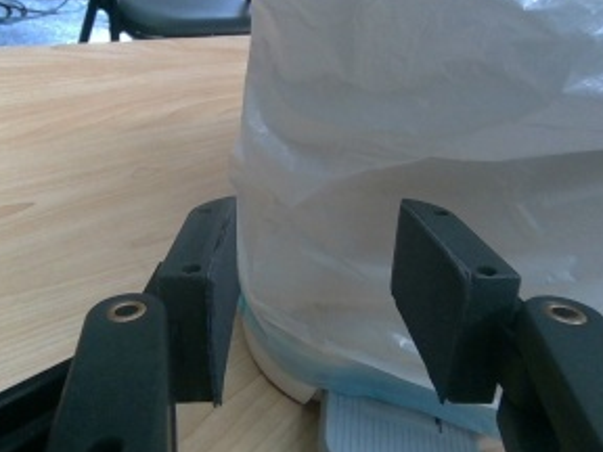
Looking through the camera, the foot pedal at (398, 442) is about 19 centimetres away.
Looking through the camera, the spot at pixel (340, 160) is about 12 centimetres away.
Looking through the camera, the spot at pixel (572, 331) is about 7 centimetres away.
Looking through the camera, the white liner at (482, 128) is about 9 centimetres away.
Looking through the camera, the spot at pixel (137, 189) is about 29 centimetres away.
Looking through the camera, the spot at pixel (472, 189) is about 11 centimetres away.
